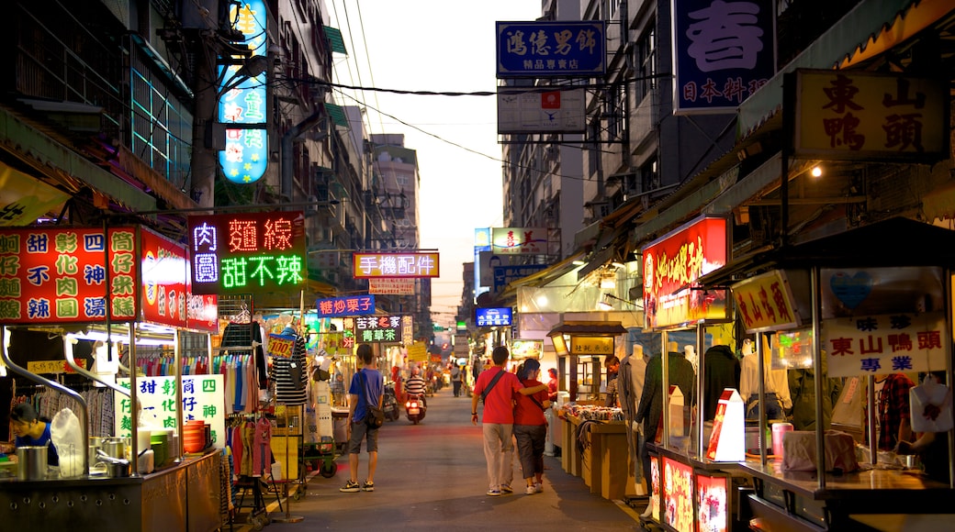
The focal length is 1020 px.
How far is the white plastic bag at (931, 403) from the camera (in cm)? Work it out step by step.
Edge pixels: (931, 374), (931, 432)
Physical size ≈ 37.2 cm
Size in the image = 432 - 374 = 58 px
Distance from the camera = focal length × physical size / size in the image = 1020 × 37.2 / 58 = 654.2 cm
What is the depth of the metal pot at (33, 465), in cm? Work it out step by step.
Edge pixels: (31, 446), (31, 480)
Physical size ≈ 28.5 cm
Size in the image = 480 - 446 = 34 px
Distance from the camera = focal length × physical size / size in the image = 1020 × 28.5 / 34 = 855.0 cm
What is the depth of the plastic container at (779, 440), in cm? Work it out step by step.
Edge pixels: (781, 422), (781, 459)
Physical size ≈ 30.6 cm
Size in the image = 459 - 422 = 37 px
Distance from the camera = focal length × physical size / size in the image = 1020 × 30.6 / 37 = 843.6 cm
